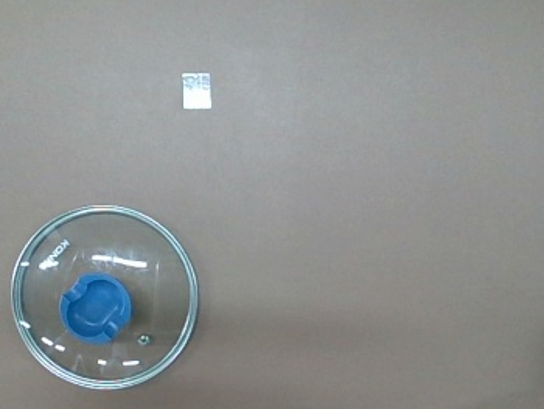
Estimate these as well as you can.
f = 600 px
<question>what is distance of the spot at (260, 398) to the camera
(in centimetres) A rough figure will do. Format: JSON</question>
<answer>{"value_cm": 55}</answer>
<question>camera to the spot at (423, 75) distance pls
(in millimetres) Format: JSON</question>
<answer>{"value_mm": 560}</answer>
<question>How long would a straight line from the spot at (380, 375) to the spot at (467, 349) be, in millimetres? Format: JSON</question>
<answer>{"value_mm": 84}</answer>
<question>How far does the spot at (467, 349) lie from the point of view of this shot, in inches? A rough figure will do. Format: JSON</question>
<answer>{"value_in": 23}</answer>
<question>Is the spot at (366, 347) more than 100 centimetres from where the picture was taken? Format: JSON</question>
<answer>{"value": false}</answer>
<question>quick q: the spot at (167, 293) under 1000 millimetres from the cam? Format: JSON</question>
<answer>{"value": true}</answer>
